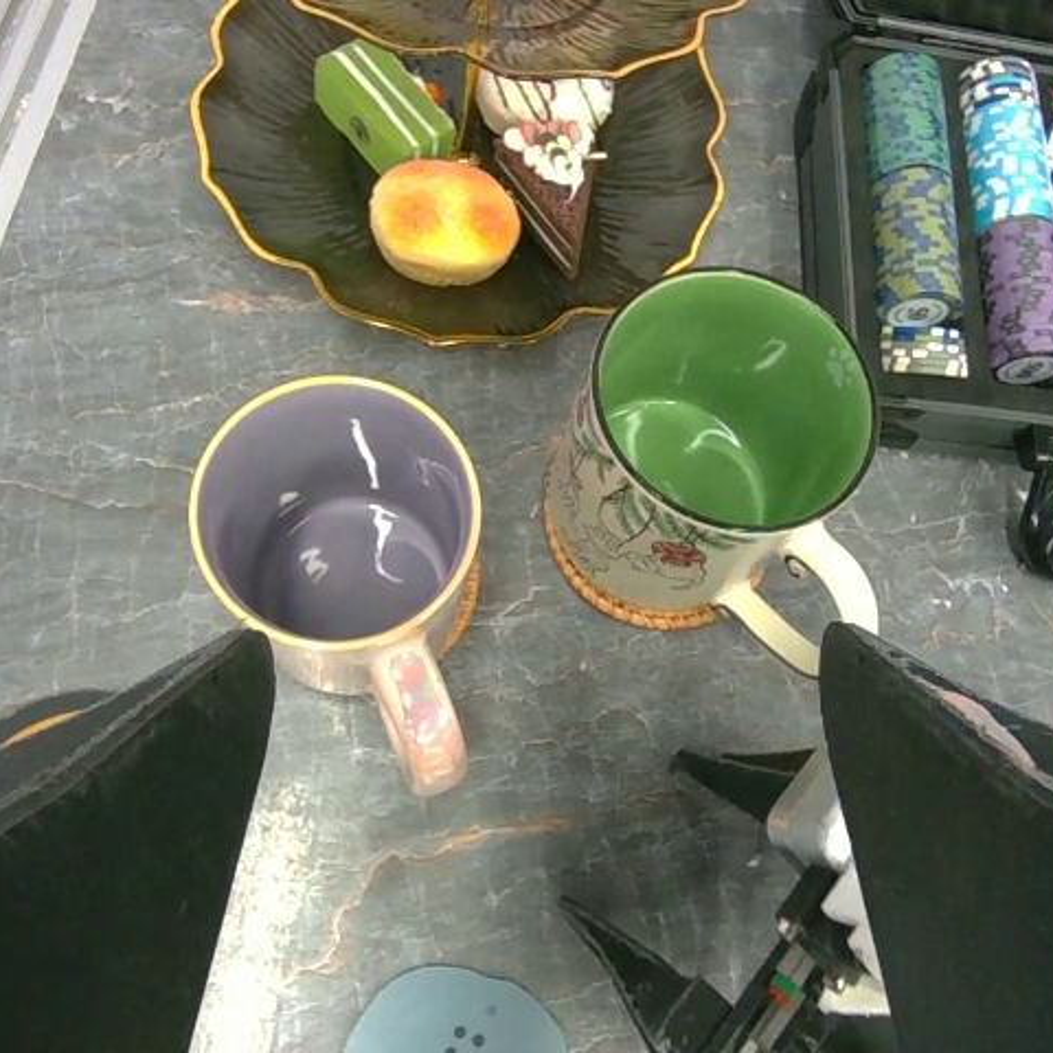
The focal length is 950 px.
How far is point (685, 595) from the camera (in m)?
0.380
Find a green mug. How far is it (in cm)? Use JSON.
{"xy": [716, 444], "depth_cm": 42.6}
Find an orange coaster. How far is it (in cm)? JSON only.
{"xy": [652, 619], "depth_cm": 41.1}
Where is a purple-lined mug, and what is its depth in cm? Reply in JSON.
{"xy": [336, 492], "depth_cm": 36.5}
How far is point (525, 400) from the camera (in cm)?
44.0
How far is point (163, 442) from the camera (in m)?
0.408
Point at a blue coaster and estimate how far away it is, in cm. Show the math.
Pixel: (446, 1010)
Edge pixels: (367, 1009), (545, 1009)
Apparent size = 545 - 367 = 178 px
Real size: about 6.7 cm
Depth = focal length * real size / apparent size = 950 * 6.7 / 178 = 35.8 cm
